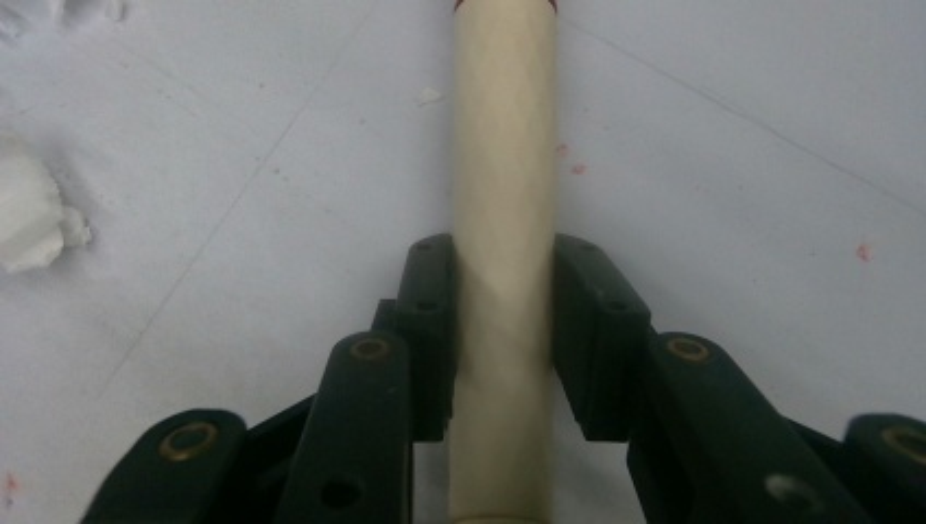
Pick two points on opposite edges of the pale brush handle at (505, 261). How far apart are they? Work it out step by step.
Actual span ~ 1.7 cm
Opposite edges: (460, 261), (552, 262)
Span in pixels = sqrt((552 - 460)**2 + (262 - 261)**2) = 92 px
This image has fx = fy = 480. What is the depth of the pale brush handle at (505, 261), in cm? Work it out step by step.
Depth = focal length * actual span / span in pixels = 480 * 1.7 / 92 = 8.9 cm
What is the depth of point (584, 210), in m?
0.115
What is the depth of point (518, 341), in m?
0.084
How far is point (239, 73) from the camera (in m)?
0.119
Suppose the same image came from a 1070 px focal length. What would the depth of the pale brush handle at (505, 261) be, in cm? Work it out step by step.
Depth = focal length * actual span / span in pixels = 1070 * 1.7 / 92 = 19.8 cm
